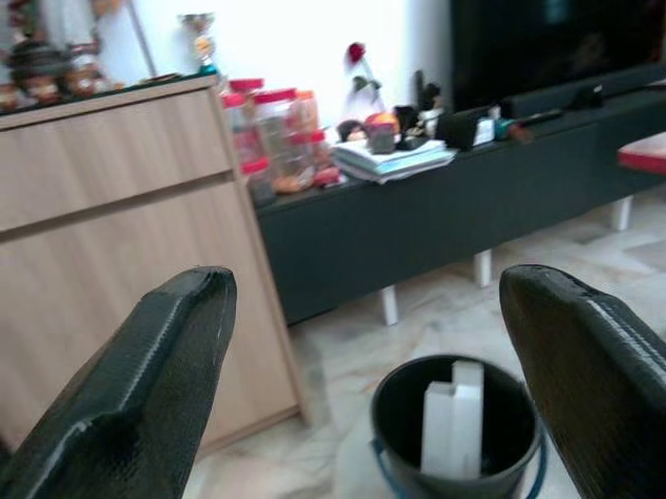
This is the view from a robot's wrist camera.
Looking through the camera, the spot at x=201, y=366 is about 0.079m away.
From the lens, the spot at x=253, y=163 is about 1.059m away.
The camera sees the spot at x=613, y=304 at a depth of 0.072m.
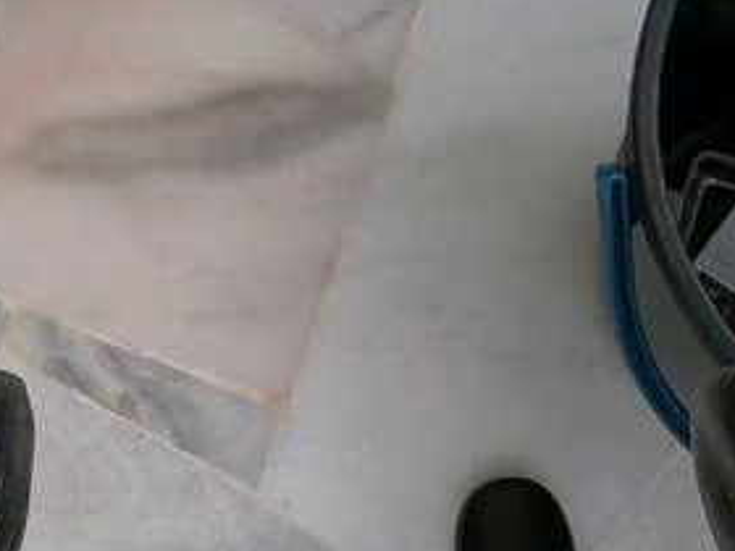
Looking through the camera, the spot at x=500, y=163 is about 0.684m away.
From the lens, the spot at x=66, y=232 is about 0.690m away.
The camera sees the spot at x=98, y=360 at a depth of 0.672m.
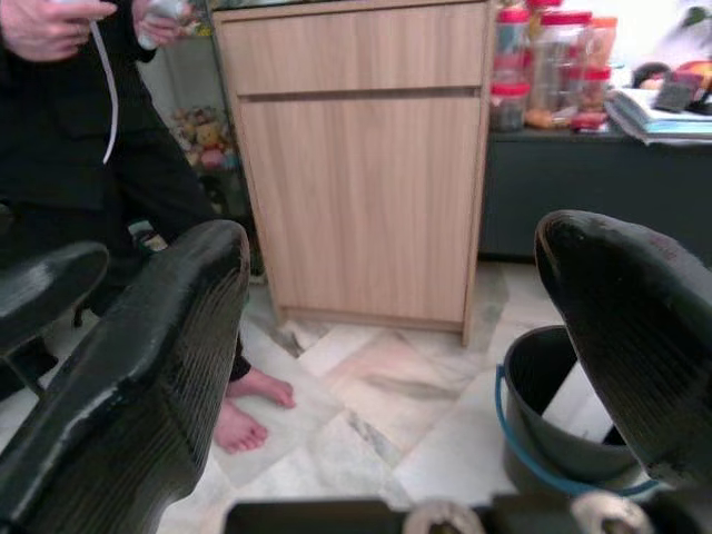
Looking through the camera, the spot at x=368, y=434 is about 1.042m away.
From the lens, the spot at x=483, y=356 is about 1.237m away.
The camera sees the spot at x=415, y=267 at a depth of 1.174m.
